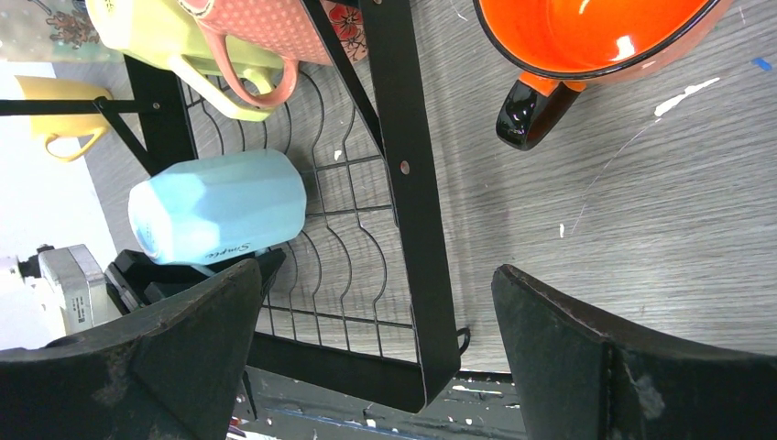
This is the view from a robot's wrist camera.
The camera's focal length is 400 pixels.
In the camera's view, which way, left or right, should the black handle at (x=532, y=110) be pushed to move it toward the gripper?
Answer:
left
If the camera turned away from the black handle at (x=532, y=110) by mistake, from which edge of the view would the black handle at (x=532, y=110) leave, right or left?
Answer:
right
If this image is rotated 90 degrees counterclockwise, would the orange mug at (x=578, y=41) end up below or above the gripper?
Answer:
above
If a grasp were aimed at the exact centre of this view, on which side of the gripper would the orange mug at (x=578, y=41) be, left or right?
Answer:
right
